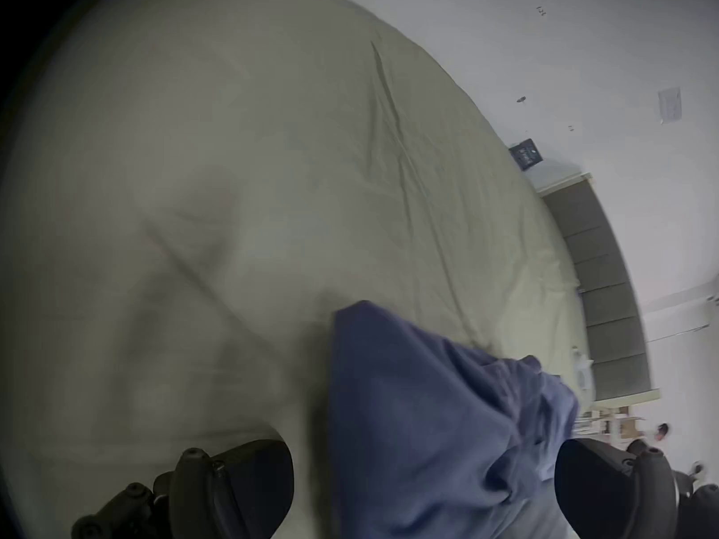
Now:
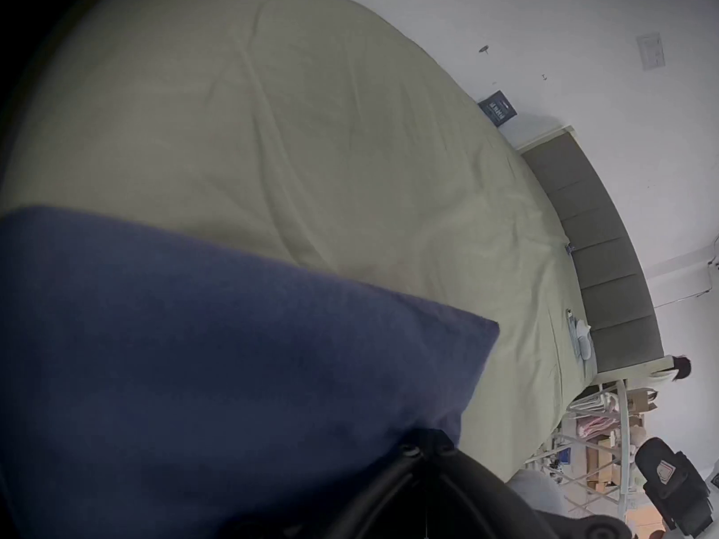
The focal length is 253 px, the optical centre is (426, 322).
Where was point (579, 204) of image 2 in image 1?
[590, 249]
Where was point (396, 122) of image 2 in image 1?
[485, 217]
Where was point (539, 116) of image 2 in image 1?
[562, 163]
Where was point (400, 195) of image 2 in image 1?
[494, 284]
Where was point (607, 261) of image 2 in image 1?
[611, 303]
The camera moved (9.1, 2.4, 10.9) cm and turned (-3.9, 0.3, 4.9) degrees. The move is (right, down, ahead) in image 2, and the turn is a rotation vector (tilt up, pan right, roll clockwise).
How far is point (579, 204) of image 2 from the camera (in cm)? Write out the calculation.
In image 1: (590, 249)
Lens distortion: too large to triangulate
Depth by eye ≈ 86.6 cm
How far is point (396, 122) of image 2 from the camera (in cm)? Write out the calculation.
In image 1: (485, 217)
Lens distortion: too large to triangulate
Depth by eye ≈ 19.0 cm
